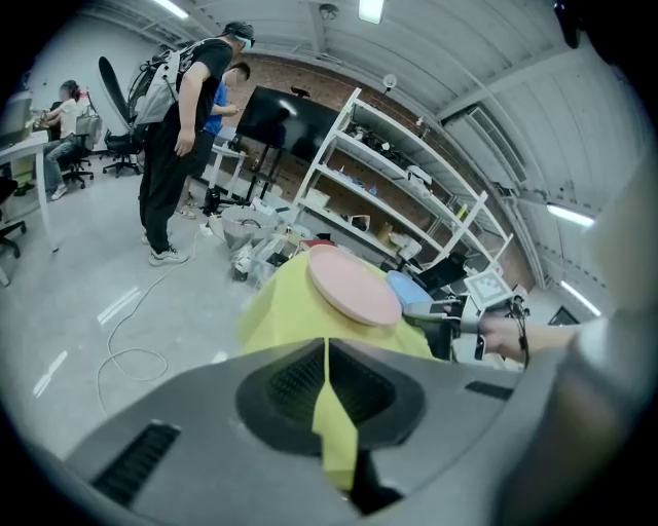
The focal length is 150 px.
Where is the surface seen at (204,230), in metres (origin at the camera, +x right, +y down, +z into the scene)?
(-1.210, -0.321, 1.288)

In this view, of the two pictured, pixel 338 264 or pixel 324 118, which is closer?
pixel 338 264

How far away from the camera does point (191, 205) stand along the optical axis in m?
1.45

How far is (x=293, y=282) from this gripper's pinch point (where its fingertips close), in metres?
0.18

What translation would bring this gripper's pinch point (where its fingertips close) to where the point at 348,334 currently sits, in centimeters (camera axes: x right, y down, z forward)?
(2.7, 6.2, 12.6)

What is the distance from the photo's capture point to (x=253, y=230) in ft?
3.60

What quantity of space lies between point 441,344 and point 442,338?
0.01m

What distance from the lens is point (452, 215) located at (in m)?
1.55

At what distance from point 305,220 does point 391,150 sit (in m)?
1.54

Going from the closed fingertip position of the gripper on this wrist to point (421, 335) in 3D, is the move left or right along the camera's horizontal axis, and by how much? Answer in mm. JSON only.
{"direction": "right", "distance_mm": 240}

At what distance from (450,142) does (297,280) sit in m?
2.99

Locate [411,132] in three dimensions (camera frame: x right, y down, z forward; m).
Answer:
(1.237, -1.908, 1.685)

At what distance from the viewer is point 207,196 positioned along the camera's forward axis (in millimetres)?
1565

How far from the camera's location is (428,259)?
2.43 meters

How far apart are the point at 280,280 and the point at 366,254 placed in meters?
2.45

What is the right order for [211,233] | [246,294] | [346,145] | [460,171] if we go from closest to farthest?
[246,294] → [211,233] → [346,145] → [460,171]

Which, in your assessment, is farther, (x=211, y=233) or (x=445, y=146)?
(x=445, y=146)

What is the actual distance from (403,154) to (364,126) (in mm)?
803

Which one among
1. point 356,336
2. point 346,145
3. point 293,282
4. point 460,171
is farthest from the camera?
point 460,171

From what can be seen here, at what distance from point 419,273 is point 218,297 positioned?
2056 mm

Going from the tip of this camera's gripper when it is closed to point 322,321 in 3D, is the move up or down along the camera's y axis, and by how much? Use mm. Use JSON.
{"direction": "down", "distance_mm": 37}

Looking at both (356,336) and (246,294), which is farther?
(246,294)

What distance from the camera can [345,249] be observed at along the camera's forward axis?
2024mm

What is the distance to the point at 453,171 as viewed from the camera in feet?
4.37

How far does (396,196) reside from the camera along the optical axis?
7.065 ft

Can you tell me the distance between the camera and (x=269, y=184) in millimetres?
2222

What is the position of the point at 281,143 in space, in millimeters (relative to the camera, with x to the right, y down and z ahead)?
(-554, -1468, 1583)
